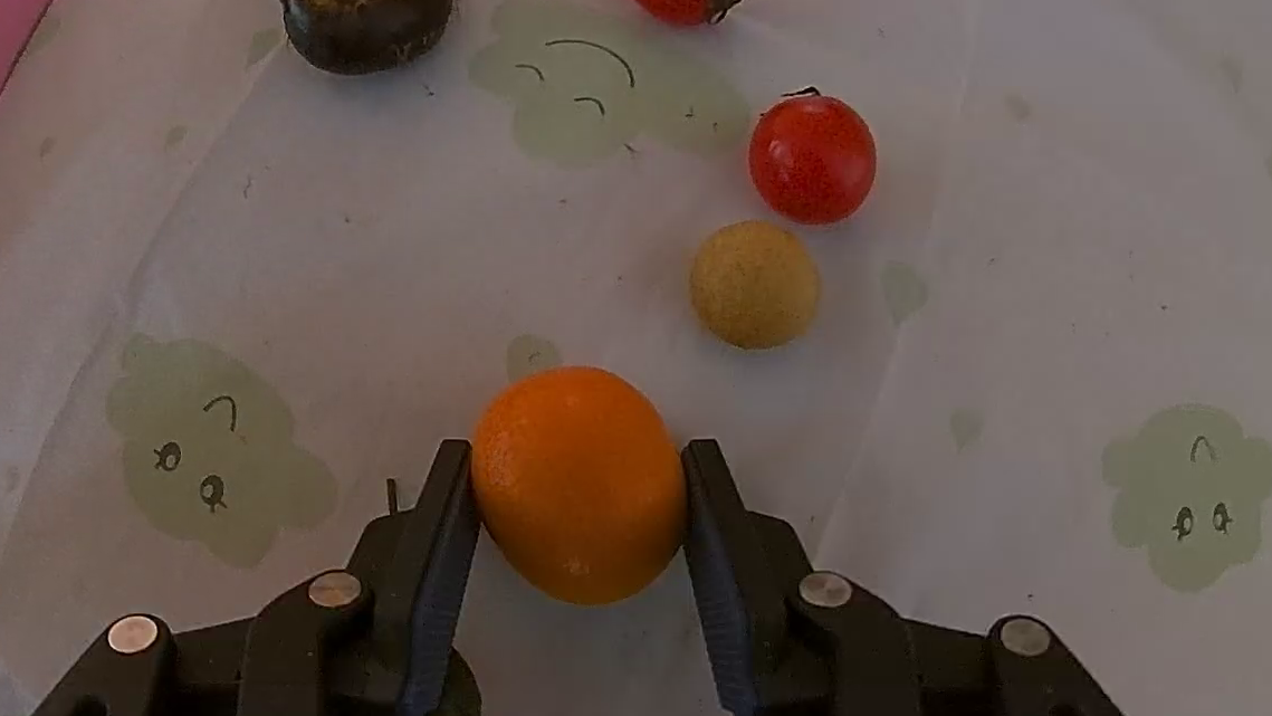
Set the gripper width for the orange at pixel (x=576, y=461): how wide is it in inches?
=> Roughly 1.3 inches
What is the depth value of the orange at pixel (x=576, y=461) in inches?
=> Roughly 4.0 inches
